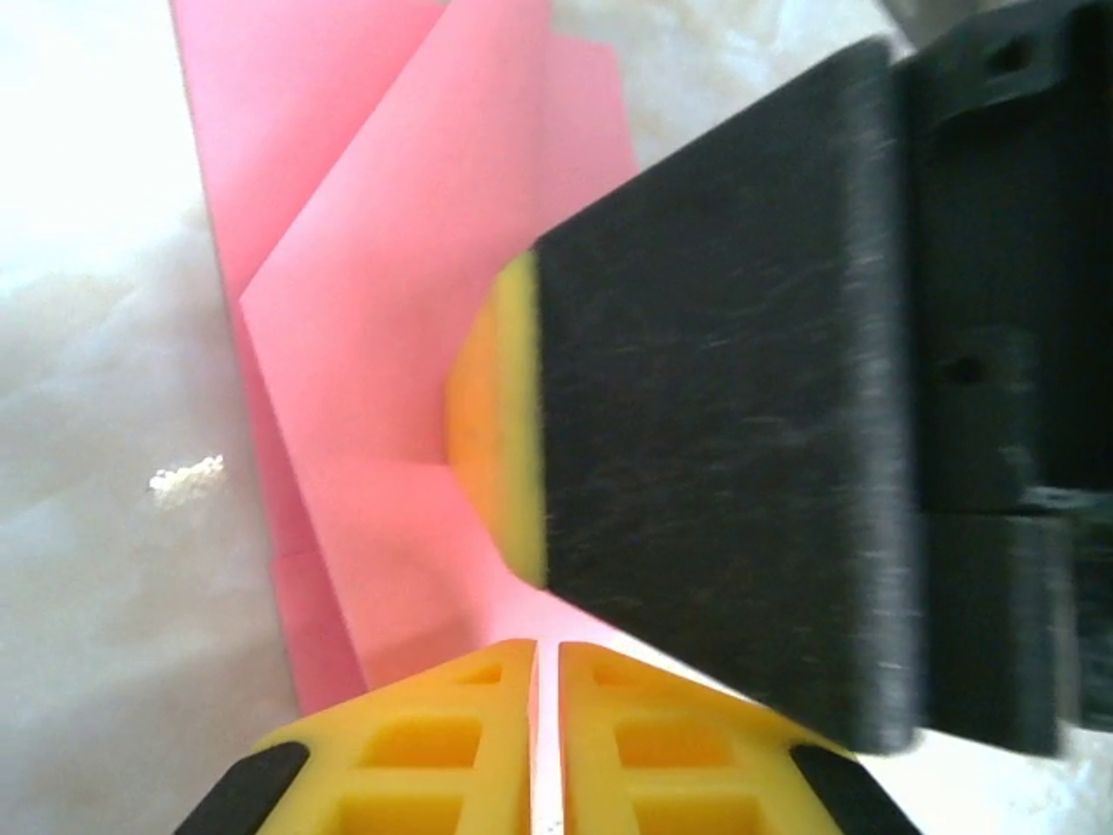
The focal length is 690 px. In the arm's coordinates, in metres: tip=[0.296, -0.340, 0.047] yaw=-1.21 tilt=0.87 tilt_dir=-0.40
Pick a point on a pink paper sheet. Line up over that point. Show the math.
Pink paper sheet: pixel (470, 131)
Going straight down, the gripper lands at: (551, 673)
Error right in the picture ≈ 0.004 m
Error up in the picture ≈ 0.095 m
Picture right, in the arm's axes = (cos(yaw), sin(yaw)) = (cos(-1.21), sin(-1.21)) = (0.353, -0.936)
Picture up, in the arm's axes = (-sin(yaw), cos(yaw)) = (0.936, 0.353)
Move = error right · picture right + error up · picture up = 0.004 · (0.353, -0.936) + 0.095 · (0.936, 0.353) = (0.090, 0.030) m
Goal = tip + move = (0.296, -0.340) + (0.090, 0.030) = (0.386, -0.310) m
Length of the move = √(0.090² + 0.030²) = 0.095 m
Lined up already (within 0.02 m)? 0.095 ≥ 0.02, so no
